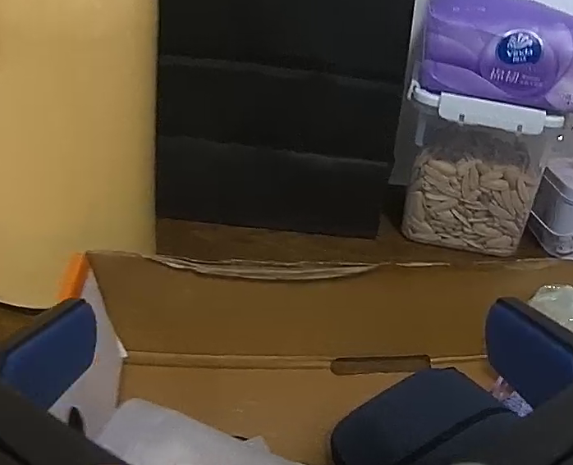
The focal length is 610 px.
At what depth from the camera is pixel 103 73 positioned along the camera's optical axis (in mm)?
312

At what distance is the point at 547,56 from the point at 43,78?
322mm

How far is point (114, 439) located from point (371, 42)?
32.6cm

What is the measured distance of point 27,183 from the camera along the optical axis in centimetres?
31.6

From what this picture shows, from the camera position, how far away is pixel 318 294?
0.316 meters

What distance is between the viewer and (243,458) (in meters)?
0.187

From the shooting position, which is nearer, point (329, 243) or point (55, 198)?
point (55, 198)

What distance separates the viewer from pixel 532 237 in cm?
49.8

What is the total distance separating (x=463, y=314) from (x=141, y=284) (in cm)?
17.6

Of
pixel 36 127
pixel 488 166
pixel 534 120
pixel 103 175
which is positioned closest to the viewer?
pixel 36 127

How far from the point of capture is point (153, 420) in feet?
0.638

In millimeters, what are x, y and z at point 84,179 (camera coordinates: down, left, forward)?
(-28, 114, 330)

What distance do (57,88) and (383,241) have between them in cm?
28.1

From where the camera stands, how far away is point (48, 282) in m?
0.345

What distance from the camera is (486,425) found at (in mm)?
214

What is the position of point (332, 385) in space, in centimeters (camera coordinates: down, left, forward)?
(8.4, -2.5, 32.7)

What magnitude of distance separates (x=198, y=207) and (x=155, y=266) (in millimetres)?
187

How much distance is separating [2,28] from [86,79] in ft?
0.177

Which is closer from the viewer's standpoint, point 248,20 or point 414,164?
point 248,20

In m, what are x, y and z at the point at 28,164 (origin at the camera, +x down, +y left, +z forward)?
(-0.034, 0.140, 0.311)

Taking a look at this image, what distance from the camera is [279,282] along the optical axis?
12.20 inches

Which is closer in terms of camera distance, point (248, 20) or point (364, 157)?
point (248, 20)

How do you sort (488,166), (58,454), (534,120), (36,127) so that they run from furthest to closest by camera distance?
1. (488,166)
2. (534,120)
3. (36,127)
4. (58,454)
